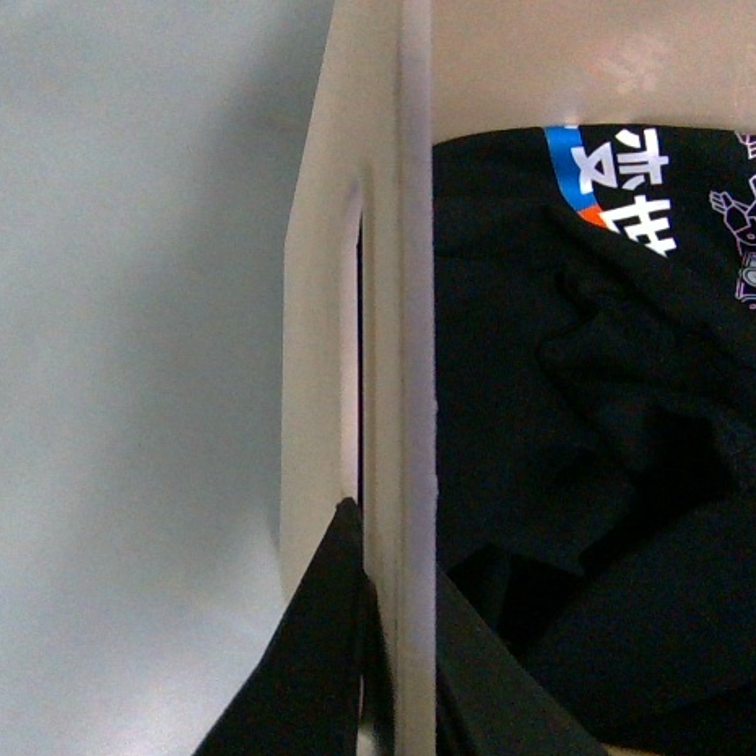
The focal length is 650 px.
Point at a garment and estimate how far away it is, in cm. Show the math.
Location: (625, 269)
Endpoints: (624, 127), (624, 734)
Size in the image = 734 - 127 = 607 px
Physical size ≈ 21.8 cm
Distance = focal length · physical size / size in the image = 650 · 21.8 / 607 = 23.3 cm
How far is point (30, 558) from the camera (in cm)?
27.1
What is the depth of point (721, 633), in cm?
21.1
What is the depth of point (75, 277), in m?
0.275
